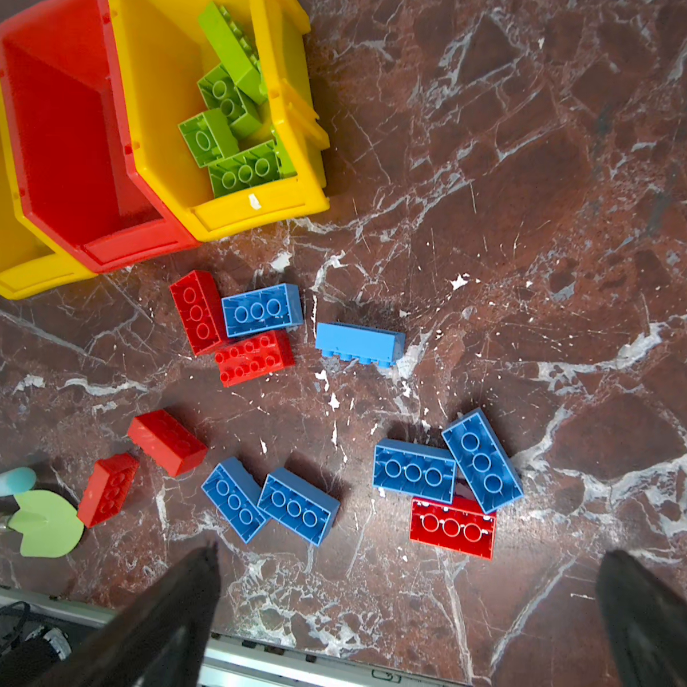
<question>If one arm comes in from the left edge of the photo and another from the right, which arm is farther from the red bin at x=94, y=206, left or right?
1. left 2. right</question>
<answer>2</answer>
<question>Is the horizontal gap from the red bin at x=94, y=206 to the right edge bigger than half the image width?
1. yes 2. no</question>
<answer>1</answer>
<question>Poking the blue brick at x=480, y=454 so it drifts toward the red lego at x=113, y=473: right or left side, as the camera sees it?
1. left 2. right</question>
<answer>2</answer>
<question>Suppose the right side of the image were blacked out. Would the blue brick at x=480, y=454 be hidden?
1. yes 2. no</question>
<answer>1</answer>
